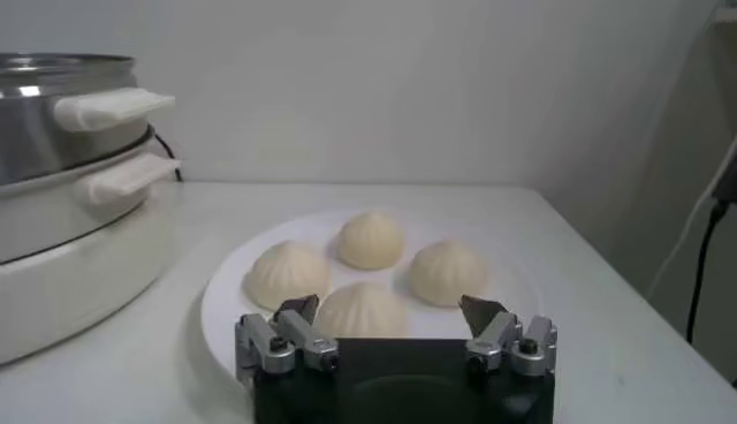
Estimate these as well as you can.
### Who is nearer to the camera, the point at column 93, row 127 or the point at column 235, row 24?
The point at column 93, row 127.

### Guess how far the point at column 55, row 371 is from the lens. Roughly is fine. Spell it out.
Twelve inches.

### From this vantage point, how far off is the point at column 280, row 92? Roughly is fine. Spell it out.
Twenty-three inches.

